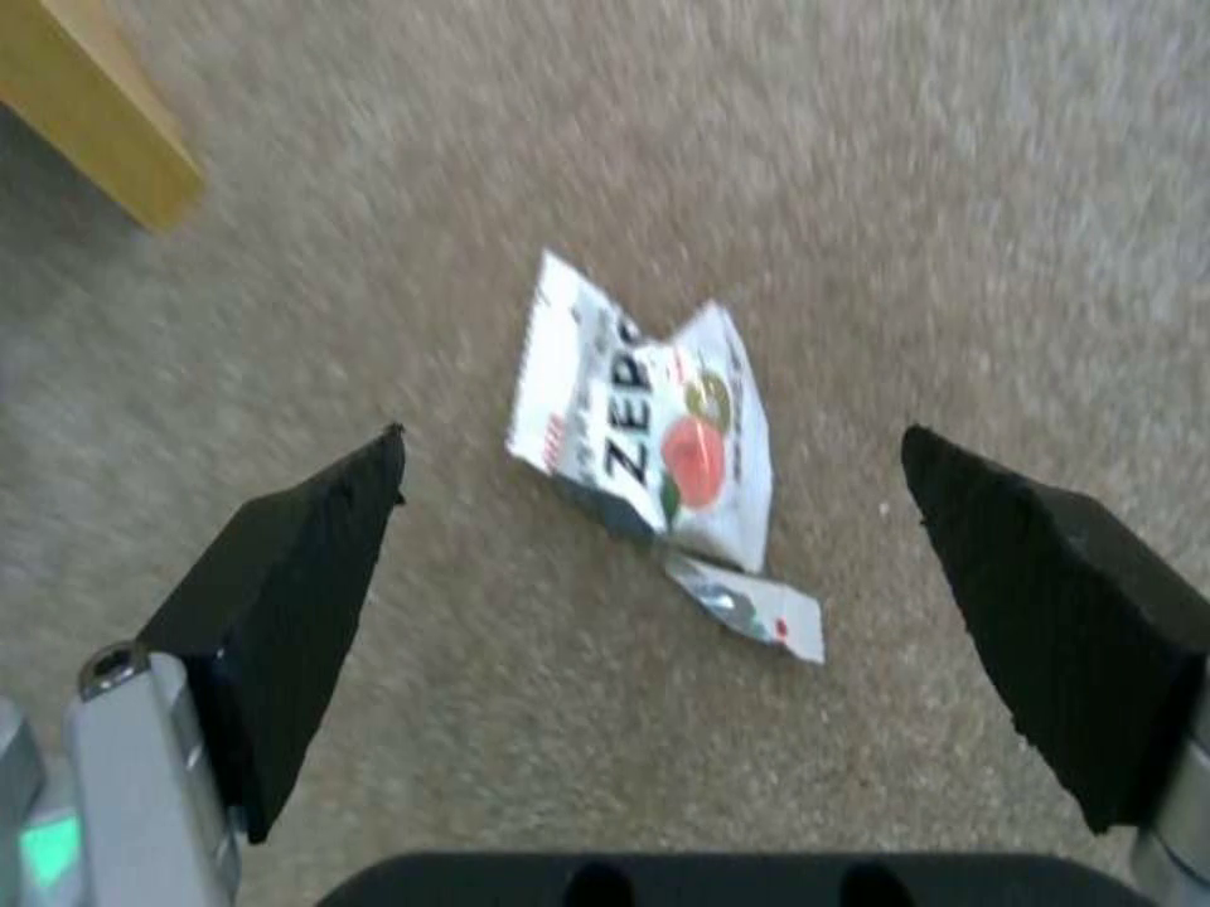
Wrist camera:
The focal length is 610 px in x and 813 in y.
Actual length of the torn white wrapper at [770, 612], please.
0.049 meters
